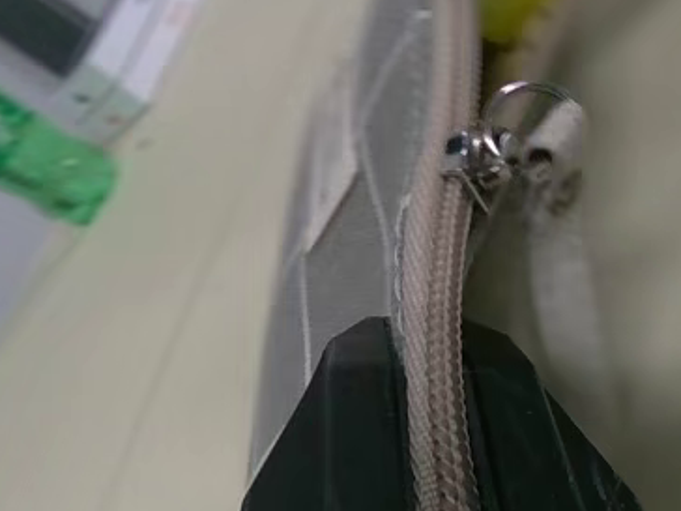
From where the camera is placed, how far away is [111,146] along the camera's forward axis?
591 millimetres

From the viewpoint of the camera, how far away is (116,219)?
47.8 centimetres

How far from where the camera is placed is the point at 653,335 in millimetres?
116

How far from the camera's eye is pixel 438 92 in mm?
84

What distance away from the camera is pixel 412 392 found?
69 millimetres

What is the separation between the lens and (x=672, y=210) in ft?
0.411

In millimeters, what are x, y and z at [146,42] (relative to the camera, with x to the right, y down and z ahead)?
(-146, -161, 567)

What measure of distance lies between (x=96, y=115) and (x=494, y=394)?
0.565 meters

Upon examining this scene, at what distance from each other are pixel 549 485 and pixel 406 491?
1.2 centimetres

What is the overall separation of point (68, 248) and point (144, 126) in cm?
10.5

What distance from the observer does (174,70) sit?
552 millimetres

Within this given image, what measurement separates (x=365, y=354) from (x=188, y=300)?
9.84 inches

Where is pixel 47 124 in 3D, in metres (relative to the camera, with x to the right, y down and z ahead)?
(-0.199, -0.089, 0.509)

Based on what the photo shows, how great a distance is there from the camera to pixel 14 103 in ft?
1.632

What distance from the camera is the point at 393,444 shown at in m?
0.066

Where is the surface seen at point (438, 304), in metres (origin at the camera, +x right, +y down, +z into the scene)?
(0.010, 0.005, 0.073)
